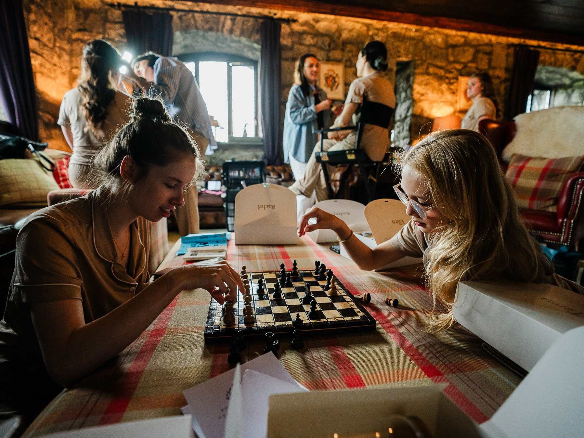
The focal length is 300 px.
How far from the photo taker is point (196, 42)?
18.3 feet

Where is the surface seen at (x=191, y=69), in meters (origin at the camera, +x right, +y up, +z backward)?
(-1.98, 2.93, -5.99)

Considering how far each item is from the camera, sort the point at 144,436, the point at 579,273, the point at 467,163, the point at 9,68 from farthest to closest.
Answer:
the point at 9,68 > the point at 579,273 > the point at 467,163 > the point at 144,436

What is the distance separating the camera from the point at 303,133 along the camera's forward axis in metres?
3.94

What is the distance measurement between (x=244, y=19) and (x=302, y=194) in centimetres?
358

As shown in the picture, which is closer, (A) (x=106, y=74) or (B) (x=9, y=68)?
(A) (x=106, y=74)

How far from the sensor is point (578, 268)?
75.0 inches

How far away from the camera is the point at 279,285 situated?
1071 mm

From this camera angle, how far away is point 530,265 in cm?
90

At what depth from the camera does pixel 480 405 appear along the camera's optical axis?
562 mm

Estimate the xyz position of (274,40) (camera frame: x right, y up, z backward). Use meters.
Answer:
(-0.31, 3.08, -5.26)

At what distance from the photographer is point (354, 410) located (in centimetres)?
34

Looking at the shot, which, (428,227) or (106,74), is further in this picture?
(106,74)

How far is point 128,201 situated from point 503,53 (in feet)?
25.2

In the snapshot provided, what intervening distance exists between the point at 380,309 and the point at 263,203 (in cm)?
100

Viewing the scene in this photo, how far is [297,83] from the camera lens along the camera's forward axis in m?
3.88

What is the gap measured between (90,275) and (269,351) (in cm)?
57

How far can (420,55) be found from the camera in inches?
226

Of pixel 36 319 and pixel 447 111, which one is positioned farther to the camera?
pixel 447 111

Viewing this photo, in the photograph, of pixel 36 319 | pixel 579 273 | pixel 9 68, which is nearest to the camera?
pixel 36 319

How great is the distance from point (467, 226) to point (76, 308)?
1.08 meters

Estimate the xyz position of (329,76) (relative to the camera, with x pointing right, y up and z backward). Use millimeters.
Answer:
(680, 2567, -5495)

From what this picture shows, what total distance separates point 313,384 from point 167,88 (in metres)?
3.01
